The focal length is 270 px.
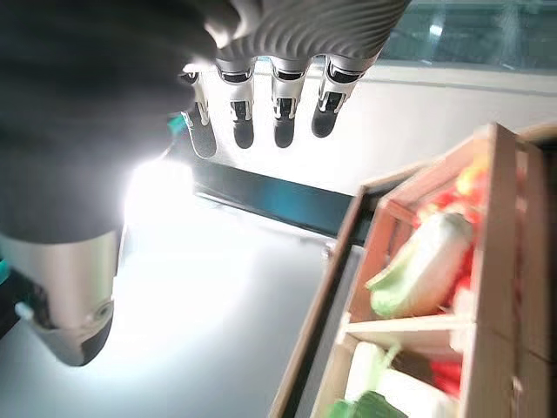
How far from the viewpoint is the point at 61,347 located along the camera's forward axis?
7.4cm

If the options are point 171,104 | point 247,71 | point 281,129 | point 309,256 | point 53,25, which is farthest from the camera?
point 309,256

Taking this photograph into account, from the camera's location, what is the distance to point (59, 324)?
69 mm

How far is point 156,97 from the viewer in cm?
5.6

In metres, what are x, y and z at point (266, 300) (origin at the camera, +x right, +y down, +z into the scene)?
(0.013, 0.299, 1.045)

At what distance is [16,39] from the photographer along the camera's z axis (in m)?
0.039

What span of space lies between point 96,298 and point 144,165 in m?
0.037

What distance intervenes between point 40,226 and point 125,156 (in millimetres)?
21

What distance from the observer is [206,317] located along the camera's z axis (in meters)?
1.044

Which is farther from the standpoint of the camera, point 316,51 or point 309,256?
point 309,256

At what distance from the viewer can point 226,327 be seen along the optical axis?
3.295ft

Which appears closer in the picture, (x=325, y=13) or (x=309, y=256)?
(x=325, y=13)

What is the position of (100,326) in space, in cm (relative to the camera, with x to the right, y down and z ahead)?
(-4.5, 2.9, 7.9)

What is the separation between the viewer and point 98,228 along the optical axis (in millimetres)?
63

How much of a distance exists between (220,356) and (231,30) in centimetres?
102.1

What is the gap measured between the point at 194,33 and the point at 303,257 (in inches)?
44.27

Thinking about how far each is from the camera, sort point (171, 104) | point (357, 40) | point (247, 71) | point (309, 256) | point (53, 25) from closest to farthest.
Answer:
point (53, 25) < point (171, 104) < point (357, 40) < point (247, 71) < point (309, 256)

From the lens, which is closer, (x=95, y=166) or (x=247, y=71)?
(x=95, y=166)

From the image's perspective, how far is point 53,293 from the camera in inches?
2.54

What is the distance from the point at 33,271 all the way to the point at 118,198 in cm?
2.3

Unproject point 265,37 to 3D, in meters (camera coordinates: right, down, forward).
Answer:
(0.001, -0.052, 0.079)

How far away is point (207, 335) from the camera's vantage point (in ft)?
3.279
